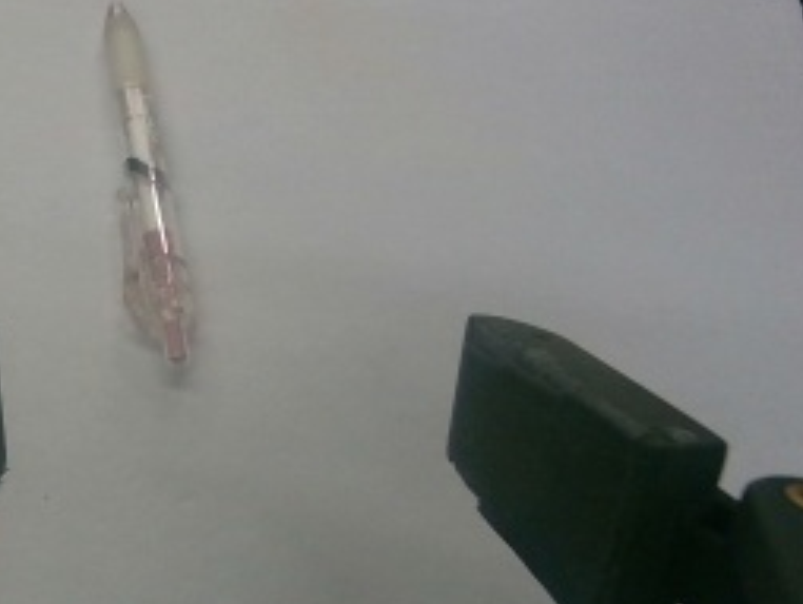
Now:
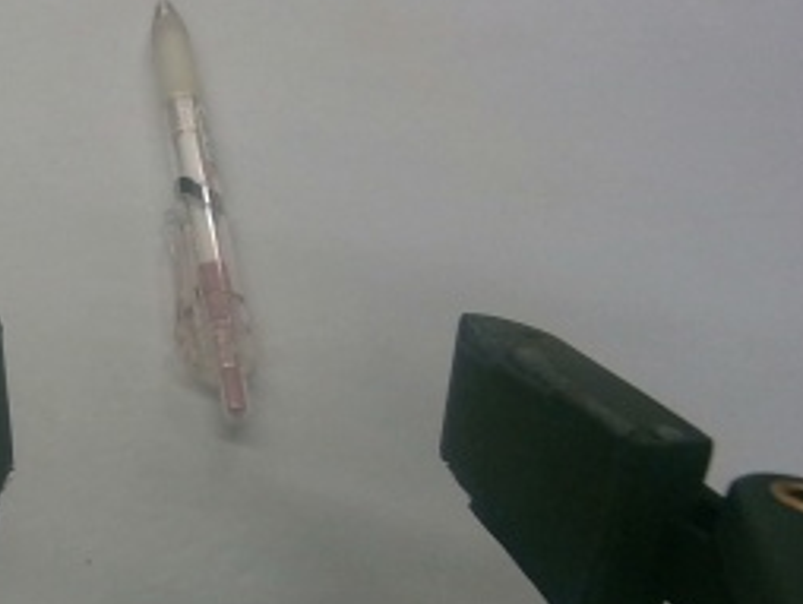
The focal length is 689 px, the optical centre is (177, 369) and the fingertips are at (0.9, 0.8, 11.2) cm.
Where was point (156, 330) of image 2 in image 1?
[108, 299]
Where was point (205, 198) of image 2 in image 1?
[151, 176]
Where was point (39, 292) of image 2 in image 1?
[3, 271]
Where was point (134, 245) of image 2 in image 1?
[88, 222]
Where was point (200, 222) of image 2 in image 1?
[146, 197]
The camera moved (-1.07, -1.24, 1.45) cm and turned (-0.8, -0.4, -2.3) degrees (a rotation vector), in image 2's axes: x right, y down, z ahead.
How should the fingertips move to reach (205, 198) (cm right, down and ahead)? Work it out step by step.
In image 1: (151, 176)
Lens distortion: small
Corrected for the turn = (151, 176) rotated by (0.8, 0.4, 2.3) degrees = (164, 165)
Parallax in x = 164 - 205 = -41 px
Pixels from centre = 164 - 177 = -13 px
Depth = (focal length * move right - pixels from centre * move ahead) / parallax = (689 * (-1.07) - (-13) * 1.45) / (-41) = (-737.23 - (-18.85)) / (-41) = -718.38 / (-41) = 17.5 cm
Right of the camera = (x - centre x) * depth / focal length = (205 - 177) * 17.5 / 689 = 0.7 cm
Down from the camera = (y - centre y) * depth / focal length = (198 - 369) * 17.5 / 689 = -4.3 cm
From the fingertips = (right, down, depth) - fingertips = (0.7, -4.3, 17.5) - (0.9, 0.8, 11.2) = (-0.2, -5.1, 6.3) cm
Would closing now pinch that exact spot? no
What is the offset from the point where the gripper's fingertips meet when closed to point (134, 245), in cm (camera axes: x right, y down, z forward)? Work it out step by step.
In image 1: (88, 222)
Lens distortion: small
Corrected for the turn = (88, 222) rotated by (0.8, 0.4, 2.3) degrees = (99, 209)
Parallax in y = 209 - 245 = -36 px
Pixels from centre = 209 - 369 = -160 px
Depth = (focal length * move down - pixels from centre * move ahead) / parallax = (689 * (-1.24) - (-160) * 1.45) / (-36) = (-854.36 - (-232)) / (-36) = -622.36 / (-36) = 17.3 cm
Right of the camera = (x - centre x) * depth / focal length = (134 - 177) * 17.3 / 689 = -1.1 cm
Down from the camera = (y - centre y) * depth / focal length = (245 - 369) * 17.3 / 689 = -3.1 cm
From the fingertips = (right, down, depth) - fingertips = (-1.1, -3.1, 17.3) - (0.9, 0.8, 11.2) = (-2.0, -3.9, 6.1) cm
Would closing now pinch that exact spot? no
